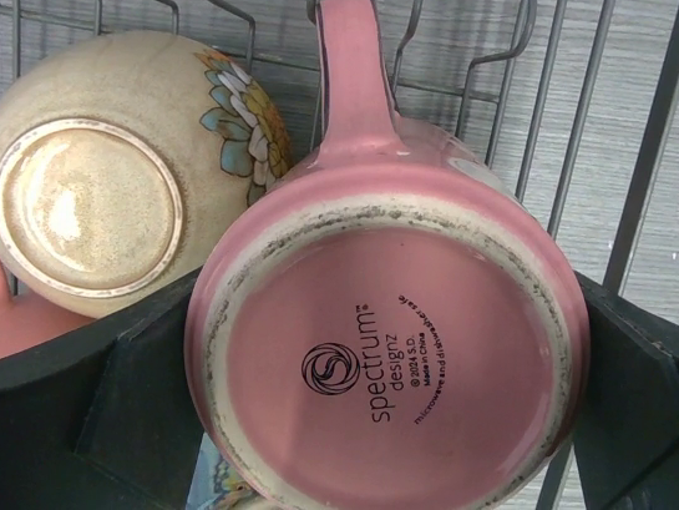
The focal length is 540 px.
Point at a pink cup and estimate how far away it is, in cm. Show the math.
Location: (389, 323)
Edge pixels: (198, 409), (500, 185)
Apparent size = sqrt((500 - 198)**2 + (409 - 185)**2) = 376 px
Actual size ~ 7.2 cm
Distance from the camera = focal length * actual size / apparent size = 540 * 7.2 / 376 = 10.3 cm
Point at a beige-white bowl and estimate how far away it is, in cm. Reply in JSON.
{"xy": [132, 147], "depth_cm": 16.2}
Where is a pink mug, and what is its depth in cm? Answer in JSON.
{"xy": [11, 323], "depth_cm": 20.2}
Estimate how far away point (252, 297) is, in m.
0.096
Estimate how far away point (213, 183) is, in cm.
17.3
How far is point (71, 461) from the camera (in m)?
0.074
